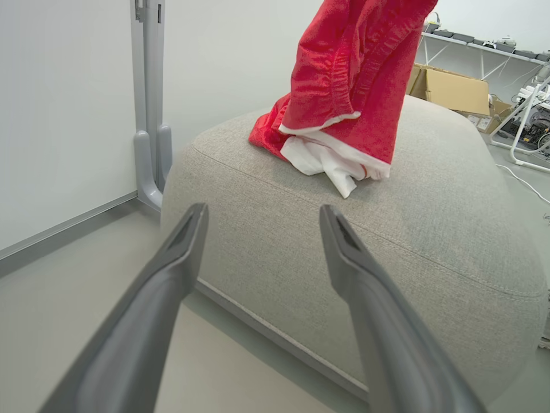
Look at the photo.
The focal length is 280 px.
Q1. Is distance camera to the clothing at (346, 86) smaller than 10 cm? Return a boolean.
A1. False

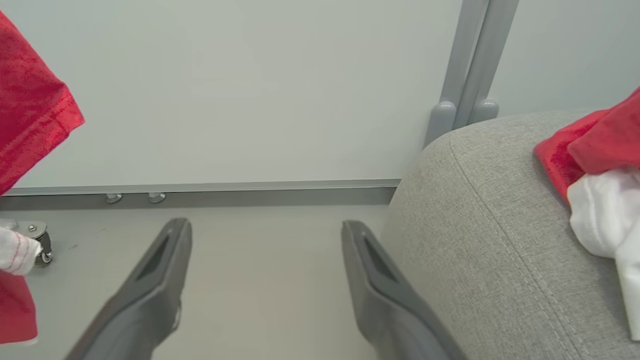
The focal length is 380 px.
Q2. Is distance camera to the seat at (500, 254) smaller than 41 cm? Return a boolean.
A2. True

